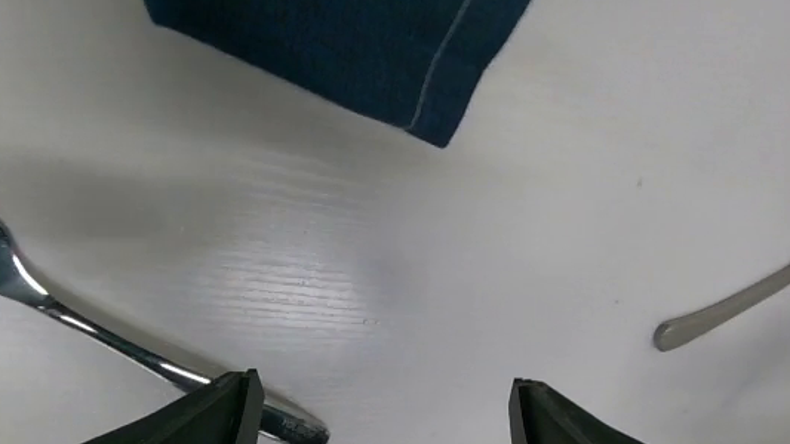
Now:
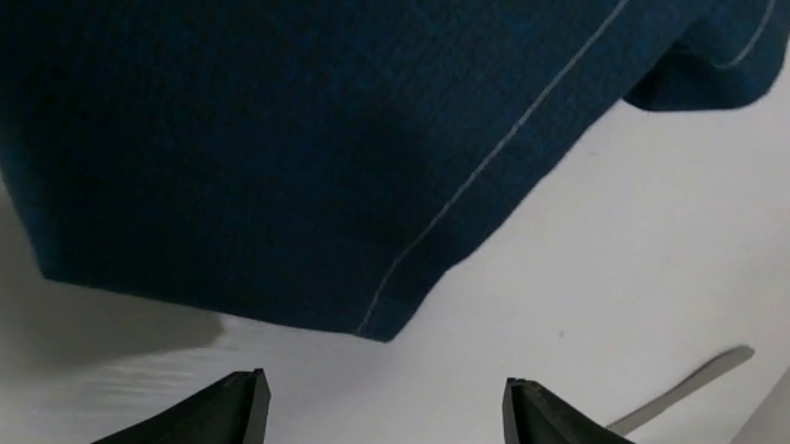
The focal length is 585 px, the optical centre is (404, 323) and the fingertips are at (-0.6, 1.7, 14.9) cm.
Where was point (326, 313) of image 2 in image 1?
[379, 98]
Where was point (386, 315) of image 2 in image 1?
[435, 113]
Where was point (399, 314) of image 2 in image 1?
[449, 112]
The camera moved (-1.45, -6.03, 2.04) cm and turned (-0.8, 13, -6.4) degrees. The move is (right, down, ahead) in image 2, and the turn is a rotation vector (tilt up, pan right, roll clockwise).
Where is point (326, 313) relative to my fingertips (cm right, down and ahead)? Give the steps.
Same point in image 1: (379, 98)
Lens distortion: small
Corrected for the turn = (379, 98) rotated by (0.8, -13, 6.4) degrees = (269, 72)
Shift in y = 72 - 313 = -241 px
Pixels from centre = 72 - 323 = -251 px
Depth = (focal length × move down - pixels from centre × move ahead) / shift = (585 × (-6.03) - (-251) × 2.04) / (-241) = (-3527.55 - (-512.04)) / (-241) = -3015.51 / (-241) = 12.5 cm
Right of the camera = (x - centre x) × depth / focal length = (326 - 404) × 12.5 / 585 = -1.7 cm
Down from the camera = (y - centre y) × depth / focal length = (313 - 323) × 12.5 / 585 = -0.2 cm
Offset = (right, down, depth) - fingertips = (-1.7, -0.2, 12.5) - (-0.6, 1.7, 14.9) = (-1.1, -1.9, -2.4) cm
Between the fingers? no
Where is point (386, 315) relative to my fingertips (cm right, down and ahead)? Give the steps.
Same point in image 1: (435, 113)
Lens distortion: small
Corrected for the turn = (435, 113) rotated by (0.8, -13, 6.4) degrees = (326, 99)
Shift in y = 99 - 315 = -216 px
Pixels from centre = 99 - 323 = -224 px
Depth = (focal length × move down - pixels from centre × move ahead) / shift = (585 × (-6.03) - (-224) × 2.04) / (-216) = (-3527.55 - (-456.96)) / (-216) = -3070.59 / (-216) = 14.2 cm
Right of the camera = (x - centre x) × depth / focal length = (386 - 404) × 14.2 / 585 = -0.4 cm
Down from the camera = (y - centre y) × depth / focal length = (315 - 323) × 14.2 / 585 = -0.2 cm
Offset = (right, down, depth) - fingertips = (-0.4, -0.2, 14.2) - (-0.6, 1.7, 14.9) = (0.2, -1.9, -0.7) cm
Between the fingers? maybe
